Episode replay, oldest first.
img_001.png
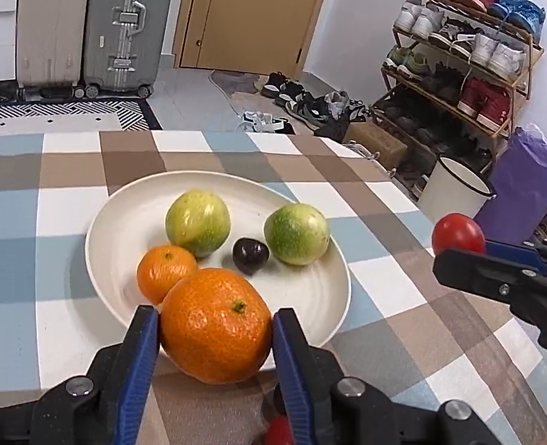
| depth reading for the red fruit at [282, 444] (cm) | 19 |
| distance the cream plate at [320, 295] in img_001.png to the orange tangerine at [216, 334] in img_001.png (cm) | 22 |
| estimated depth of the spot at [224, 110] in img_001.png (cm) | 194 |
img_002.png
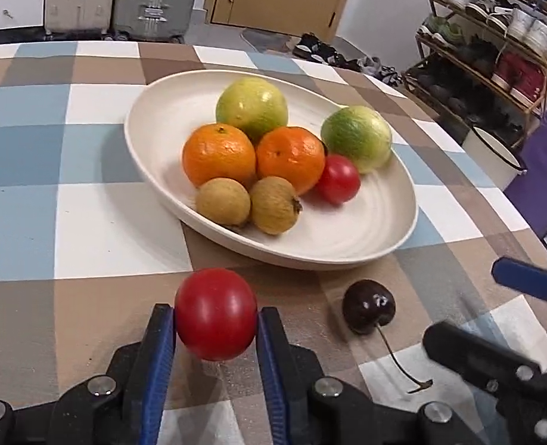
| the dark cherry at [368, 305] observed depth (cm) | 19 |
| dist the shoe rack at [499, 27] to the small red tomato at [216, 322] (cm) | 175 |
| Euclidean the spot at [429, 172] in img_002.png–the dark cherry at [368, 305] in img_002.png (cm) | 25 |
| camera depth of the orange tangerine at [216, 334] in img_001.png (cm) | 11 |
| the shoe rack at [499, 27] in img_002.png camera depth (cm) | 122 |
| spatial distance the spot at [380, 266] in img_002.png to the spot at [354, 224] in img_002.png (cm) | 4 |
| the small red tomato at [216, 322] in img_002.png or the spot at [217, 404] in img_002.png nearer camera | small red tomato at [216, 322] in img_002.png |
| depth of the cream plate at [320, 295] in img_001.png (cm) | 32 |
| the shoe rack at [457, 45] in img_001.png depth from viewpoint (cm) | 137 |
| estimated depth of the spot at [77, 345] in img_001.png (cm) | 22 |
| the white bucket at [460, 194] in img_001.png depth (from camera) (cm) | 129 |
